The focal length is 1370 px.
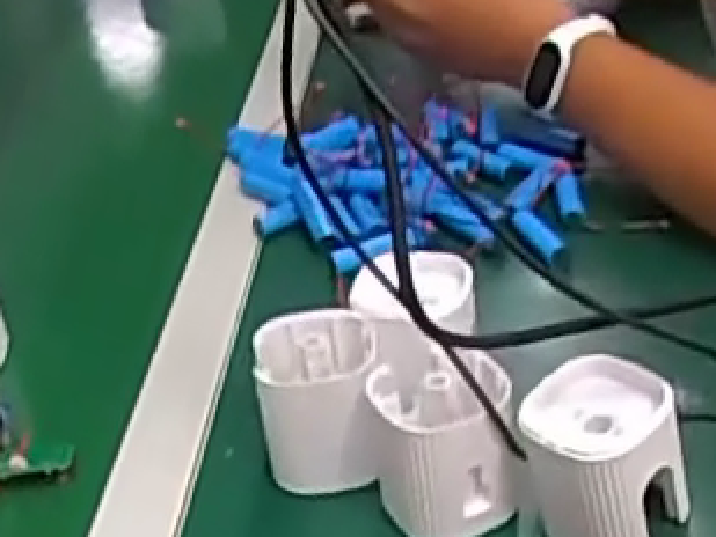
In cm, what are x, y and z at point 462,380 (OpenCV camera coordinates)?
(4.2, 4.6, 55.3)

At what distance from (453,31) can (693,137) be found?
0.179m

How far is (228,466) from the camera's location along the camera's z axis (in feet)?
2.113

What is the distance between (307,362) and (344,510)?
7.0cm

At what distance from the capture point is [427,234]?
0.808 metres

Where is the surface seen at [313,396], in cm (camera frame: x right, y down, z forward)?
(-1.9, 5.5, 58.6)

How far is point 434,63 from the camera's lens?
2.962 feet

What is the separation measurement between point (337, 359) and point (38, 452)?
0.173m

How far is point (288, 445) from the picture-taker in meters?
0.606

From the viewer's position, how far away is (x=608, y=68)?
80.4 centimetres

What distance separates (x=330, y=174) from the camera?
834 millimetres

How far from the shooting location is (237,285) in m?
0.827

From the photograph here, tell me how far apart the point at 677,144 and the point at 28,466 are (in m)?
0.438

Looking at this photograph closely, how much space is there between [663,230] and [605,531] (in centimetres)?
27.1

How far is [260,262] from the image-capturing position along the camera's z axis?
2.732 ft

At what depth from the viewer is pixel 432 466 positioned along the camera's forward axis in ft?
1.832

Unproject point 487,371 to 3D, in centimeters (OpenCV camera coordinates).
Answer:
(5.3, 4.3, 56.2)

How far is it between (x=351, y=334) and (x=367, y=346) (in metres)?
0.014
